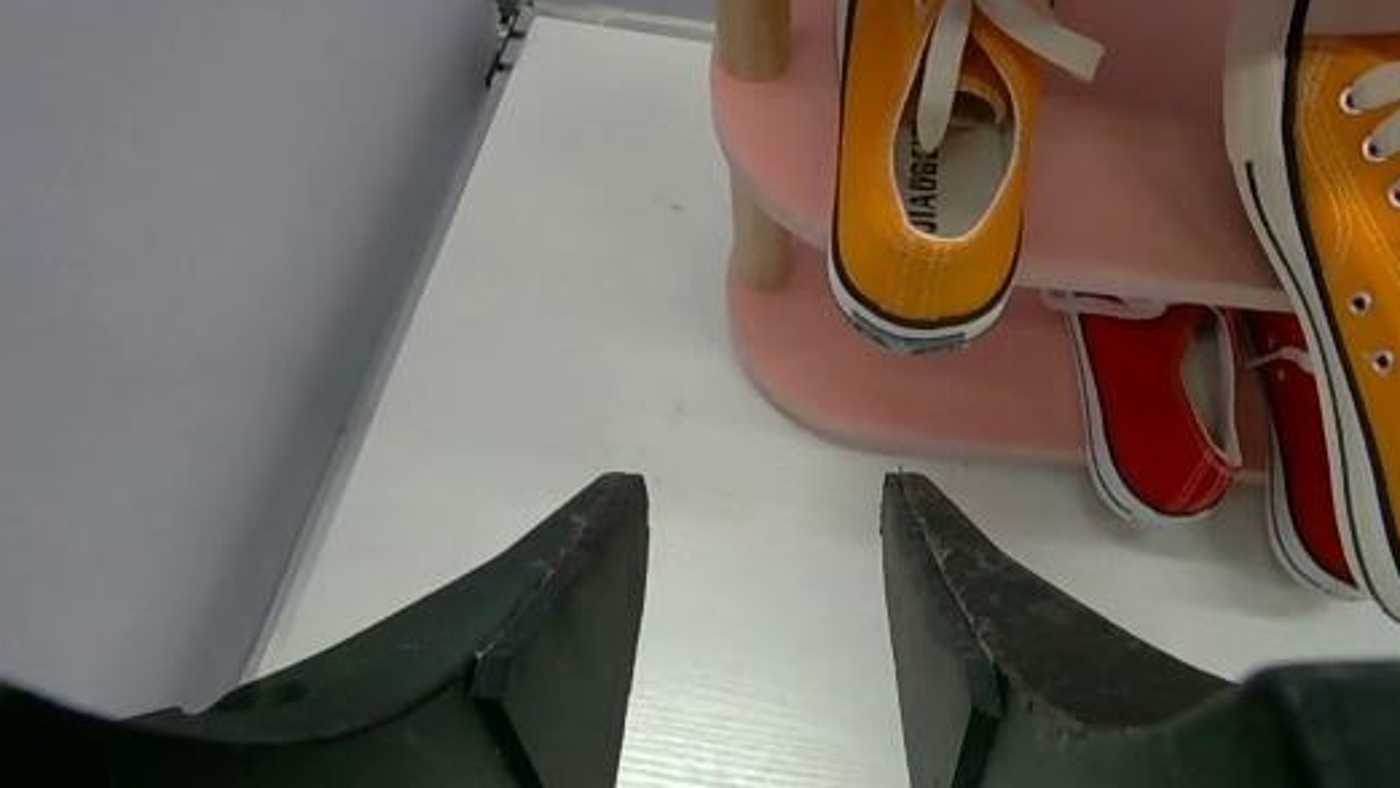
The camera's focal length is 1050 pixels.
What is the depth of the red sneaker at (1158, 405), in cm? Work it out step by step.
True size: about 6.9 cm
Edges: (1087, 409), (1234, 402)
Apparent size = sqrt((1234 - 1087)^2 + (409 - 402)^2) = 147 px
Distance from the camera = focal length * true size / apparent size = 1050 * 6.9 / 147 = 49.3 cm
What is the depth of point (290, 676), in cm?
7.9
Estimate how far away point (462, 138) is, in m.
0.699
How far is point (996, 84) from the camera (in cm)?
35.6
